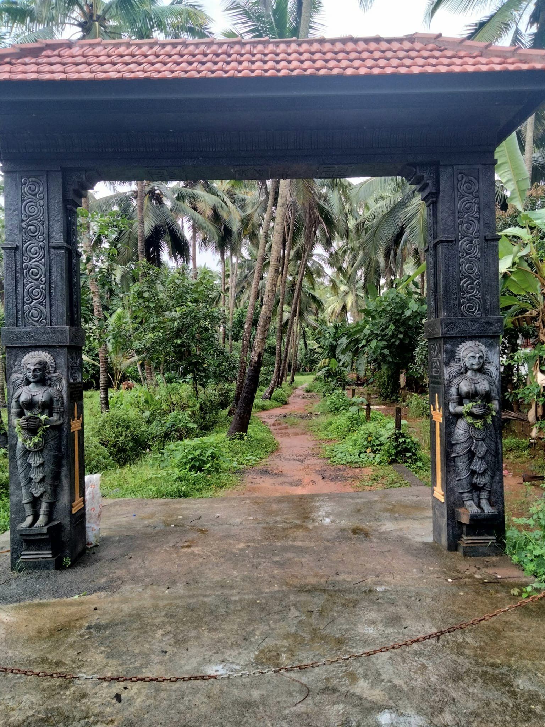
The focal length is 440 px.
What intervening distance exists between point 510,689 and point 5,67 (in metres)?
5.58

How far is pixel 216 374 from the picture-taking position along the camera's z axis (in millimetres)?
12062

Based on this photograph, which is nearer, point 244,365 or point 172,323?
point 172,323

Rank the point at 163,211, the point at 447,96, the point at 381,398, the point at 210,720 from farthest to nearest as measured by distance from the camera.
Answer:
the point at 163,211, the point at 381,398, the point at 447,96, the point at 210,720

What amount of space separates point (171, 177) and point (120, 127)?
63 centimetres

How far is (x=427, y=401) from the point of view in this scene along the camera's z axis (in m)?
12.3

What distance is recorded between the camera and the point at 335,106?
3797mm

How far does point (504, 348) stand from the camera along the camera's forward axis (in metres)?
8.41

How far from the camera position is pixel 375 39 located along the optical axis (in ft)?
13.9

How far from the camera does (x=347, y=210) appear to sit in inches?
951

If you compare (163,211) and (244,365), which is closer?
(244,365)

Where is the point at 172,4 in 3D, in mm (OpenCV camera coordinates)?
(-3082, -11035, 13531)

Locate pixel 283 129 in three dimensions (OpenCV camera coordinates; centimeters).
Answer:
(10, -215, 404)

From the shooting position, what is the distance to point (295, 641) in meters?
2.78

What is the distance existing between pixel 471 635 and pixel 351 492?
3.16 metres

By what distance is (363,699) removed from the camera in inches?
89.8

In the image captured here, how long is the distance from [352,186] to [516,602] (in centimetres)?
1984

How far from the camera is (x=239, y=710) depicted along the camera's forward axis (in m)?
2.22

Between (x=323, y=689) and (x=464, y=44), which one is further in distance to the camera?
(x=464, y=44)

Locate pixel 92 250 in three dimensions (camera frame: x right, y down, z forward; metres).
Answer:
(-3.18, -1.99, 7.75)

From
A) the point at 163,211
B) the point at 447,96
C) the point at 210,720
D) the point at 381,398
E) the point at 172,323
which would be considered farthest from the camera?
the point at 163,211

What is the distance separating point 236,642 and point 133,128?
166 inches

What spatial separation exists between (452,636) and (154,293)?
9154mm
